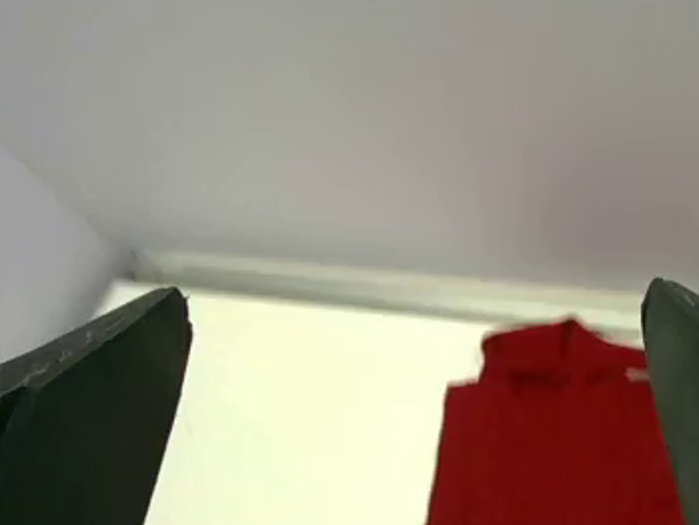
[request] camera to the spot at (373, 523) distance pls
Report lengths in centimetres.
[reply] Approximately 62.4 centimetres.
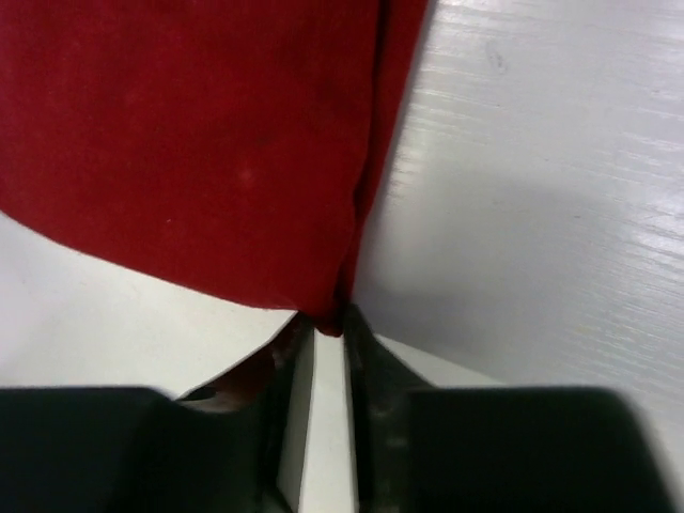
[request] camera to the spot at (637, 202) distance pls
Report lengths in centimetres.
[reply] Approximately 9.3 centimetres.
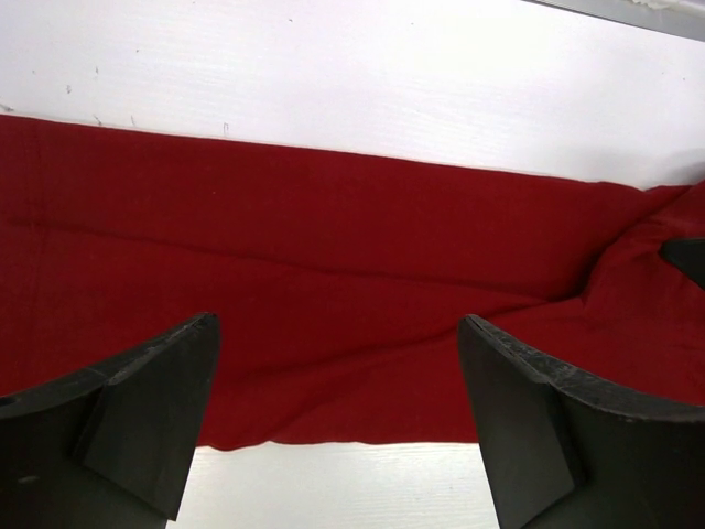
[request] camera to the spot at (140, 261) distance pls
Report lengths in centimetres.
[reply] Approximately 27.5 centimetres.
